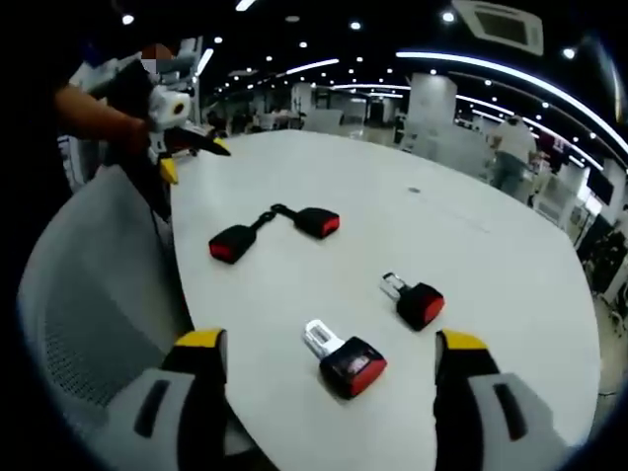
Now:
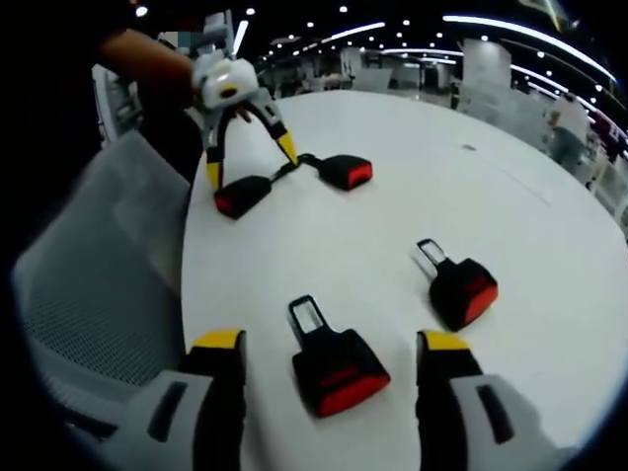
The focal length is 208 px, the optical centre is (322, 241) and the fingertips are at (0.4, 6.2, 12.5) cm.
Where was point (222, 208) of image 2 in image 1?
[218, 255]
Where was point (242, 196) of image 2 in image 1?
[237, 244]
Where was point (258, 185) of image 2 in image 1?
[247, 234]
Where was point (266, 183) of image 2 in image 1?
[252, 232]
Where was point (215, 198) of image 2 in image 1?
[210, 246]
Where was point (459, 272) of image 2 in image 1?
[415, 292]
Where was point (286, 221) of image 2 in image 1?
[278, 266]
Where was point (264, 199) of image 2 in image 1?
[252, 247]
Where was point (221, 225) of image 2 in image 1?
[220, 271]
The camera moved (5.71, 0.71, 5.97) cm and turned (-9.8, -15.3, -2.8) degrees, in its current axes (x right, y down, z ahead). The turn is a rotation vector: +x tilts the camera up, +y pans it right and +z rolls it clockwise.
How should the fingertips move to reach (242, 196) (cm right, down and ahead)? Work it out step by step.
In image 1: (237, 244)
Lens distortion: small
Without the rotation = (237, 244) rotated by (9.8, 15.3, 2.8) degrees = (297, 206)
Parallax in x = 297 - 242 = 55 px
Pixels from centre = 297 - 322 = -25 px
Depth = (focal length * move right - pixels from centre * move ahead) / parallax = (208 * 5.71 - (-25) * 5.97) / 55 = (1187.68 - (-149.25)) / 55 = 1336.93 / 55 = 24.3 cm
Right of the camera ≈ -10.1 cm
Down from the camera ≈ -5.8 cm
Offset = (right, down, depth) - fingertips = (-10.1, -5.8, 24.3) - (0.4, 6.2, 12.5) = (-10.5, -12.0, 11.8) cm
Between the fingers? no
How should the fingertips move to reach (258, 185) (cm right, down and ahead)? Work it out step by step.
In image 1: (247, 234)
Lens distortion: small
Without the rotation = (247, 234) rotated by (9.8, 15.3, 2.8) degrees = (306, 197)
Parallax in x = 306 - 258 = 48 px
Pixels from centre = 306 - 322 = -16 px
Depth = (focal length * move right - pixels from centre * move ahead) / parallax = (208 * 5.71 - (-16) * 5.97) / 48 = (1187.68 - (-95.52)) / 48 = 1283.2 / 48 = 26.7 cm
Right of the camera ≈ -8.8 cm
Down from the camera ≈ -7.7 cm
Offset = (right, down, depth) - fingertips = (-8.8, -7.7, 26.7) - (0.4, 6.2, 12.5) = (-9.2, -13.9, 14.2) cm
Between the fingers? no
